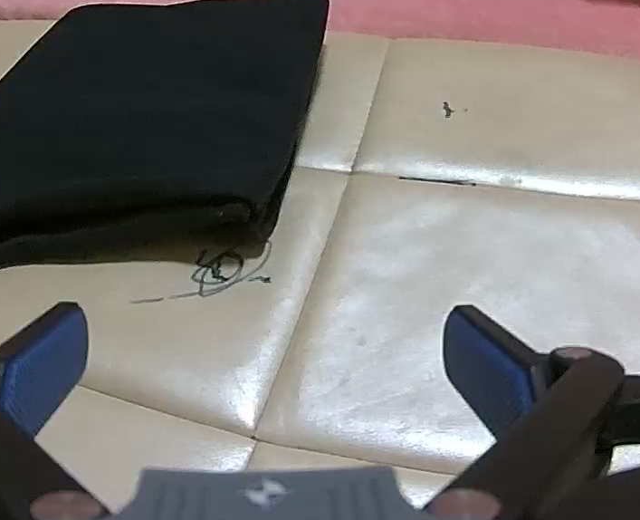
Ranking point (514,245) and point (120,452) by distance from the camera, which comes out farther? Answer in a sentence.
Measured from the camera, the farther of point (514,245) and point (120,452) is point (514,245).

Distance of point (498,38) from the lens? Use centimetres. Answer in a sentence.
Relative to the camera, point (498,38) sits at a depth of 47.5 centimeters.

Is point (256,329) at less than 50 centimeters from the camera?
Yes.

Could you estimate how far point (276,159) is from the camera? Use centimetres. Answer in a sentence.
The estimated depth of point (276,159) from the camera is 36.6 centimeters.

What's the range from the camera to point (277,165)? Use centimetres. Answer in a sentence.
Looking through the camera, point (277,165) is about 36.3 centimeters away.

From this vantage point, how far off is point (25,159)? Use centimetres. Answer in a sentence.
The distance between the lens and point (25,159) is 37.7 centimeters.

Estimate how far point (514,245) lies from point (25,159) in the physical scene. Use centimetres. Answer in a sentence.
distance from point (25,159) to point (514,245) is roughly 28.5 centimeters

